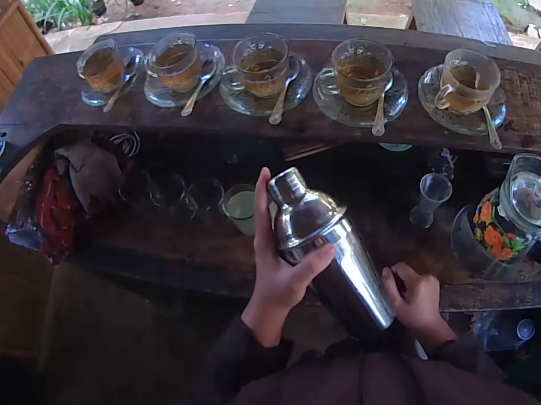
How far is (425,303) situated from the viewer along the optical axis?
17.54 inches

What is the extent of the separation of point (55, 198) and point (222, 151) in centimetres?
34.6

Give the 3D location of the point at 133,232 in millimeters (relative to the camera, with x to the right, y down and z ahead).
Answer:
(-243, 56, 594)

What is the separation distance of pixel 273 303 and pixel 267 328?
0.036 meters

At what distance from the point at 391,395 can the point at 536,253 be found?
0.403 metres

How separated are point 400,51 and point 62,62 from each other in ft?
2.310

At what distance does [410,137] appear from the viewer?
0.455 metres

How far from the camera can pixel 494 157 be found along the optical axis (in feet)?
1.771

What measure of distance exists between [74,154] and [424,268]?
2.081ft

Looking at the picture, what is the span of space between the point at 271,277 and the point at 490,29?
3.472 ft

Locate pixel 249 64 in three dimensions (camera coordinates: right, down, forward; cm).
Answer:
(-3.6, -20.2, 49.8)

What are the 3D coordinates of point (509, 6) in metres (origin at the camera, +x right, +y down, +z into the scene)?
(1.804, -1.517, 1.977)

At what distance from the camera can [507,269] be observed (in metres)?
0.465

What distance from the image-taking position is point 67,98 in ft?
2.016

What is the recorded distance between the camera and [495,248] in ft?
1.306

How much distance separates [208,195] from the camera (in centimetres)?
61.3

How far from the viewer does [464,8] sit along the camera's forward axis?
0.918 m

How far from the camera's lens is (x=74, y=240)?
2.028 feet
